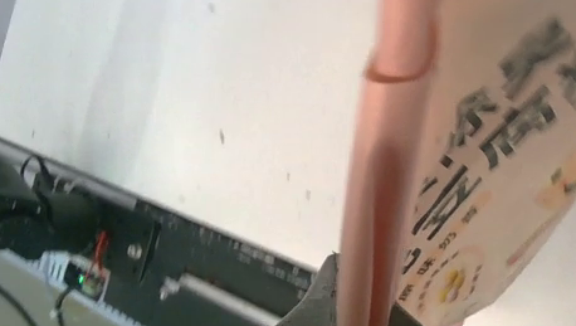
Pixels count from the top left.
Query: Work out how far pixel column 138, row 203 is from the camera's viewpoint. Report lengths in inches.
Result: Roughly 23.0 inches
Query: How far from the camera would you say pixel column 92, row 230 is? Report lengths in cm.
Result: Roughly 59.0 centimetres
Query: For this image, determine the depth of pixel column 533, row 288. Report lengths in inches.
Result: Roughly 14.6 inches
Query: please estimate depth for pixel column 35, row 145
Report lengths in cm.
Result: Roughly 68.4 centimetres
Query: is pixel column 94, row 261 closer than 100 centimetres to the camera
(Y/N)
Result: Y
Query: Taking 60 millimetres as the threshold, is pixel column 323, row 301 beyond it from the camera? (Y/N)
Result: Y
